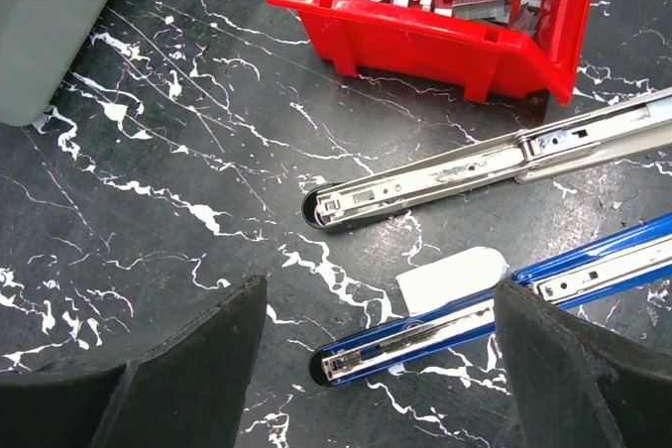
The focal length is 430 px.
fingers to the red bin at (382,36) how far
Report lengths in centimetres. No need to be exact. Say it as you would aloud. Sixteen centimetres.
